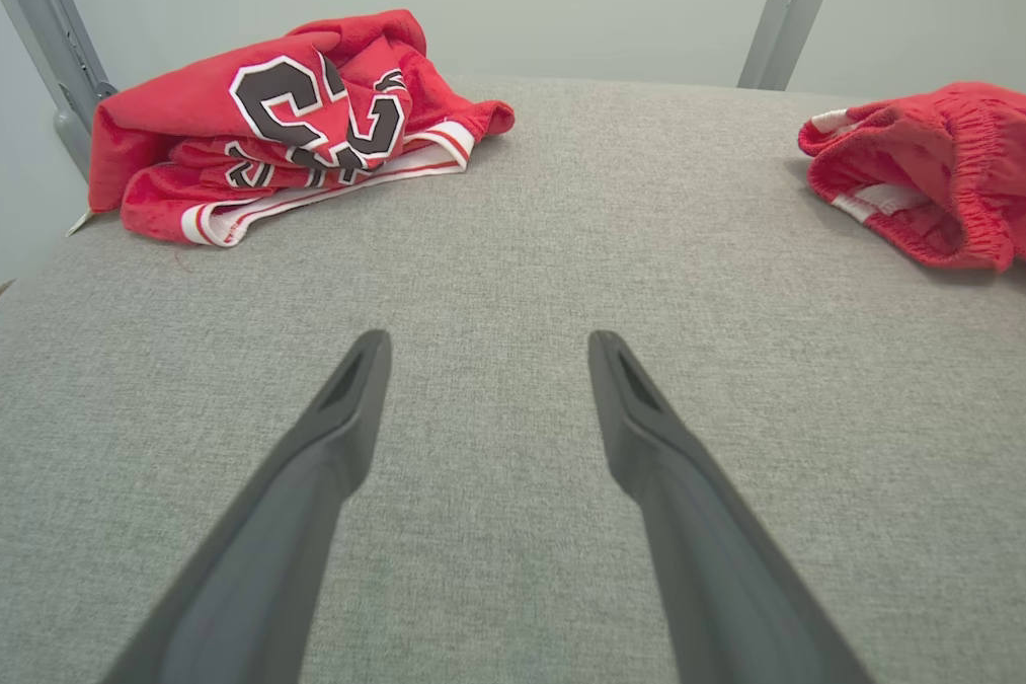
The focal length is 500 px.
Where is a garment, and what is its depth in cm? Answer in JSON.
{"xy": [314, 115], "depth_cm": 25.8}
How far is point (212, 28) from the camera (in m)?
0.71
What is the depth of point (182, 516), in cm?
17.1
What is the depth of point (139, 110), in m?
0.24
